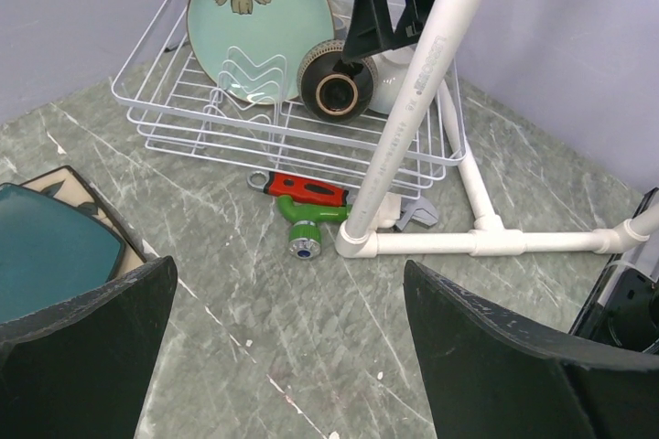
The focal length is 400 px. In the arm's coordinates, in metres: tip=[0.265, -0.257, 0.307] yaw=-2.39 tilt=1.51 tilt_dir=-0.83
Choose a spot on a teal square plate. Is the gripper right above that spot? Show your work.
Teal square plate: at (0, 256)
Spot straight below the gripper: (260, 409)
Gap right in the picture ≈ -0.280 m
Gap up in the picture ≈ 0.130 m
Picture right, in the arm's axes = (cos(yaw), sin(yaw)) = (cos(-2.39), sin(-2.39)) = (-0.731, -0.683)
Picture up, in the arm's axes = (-sin(yaw), cos(yaw)) = (0.683, -0.731)
Move = gap right × picture right + gap up × picture up = -0.280 × (-0.731, -0.683) + 0.130 × (0.683, -0.731) = (0.293, 0.096) m
Target = tip + move = (0.265, -0.257) + (0.293, 0.096) = (0.558, -0.161) m
Length of the move = √(0.293² + 0.096²) = 0.308 m
Lined up (within 0.02 m)? 0.308 ≥ 0.02, so no
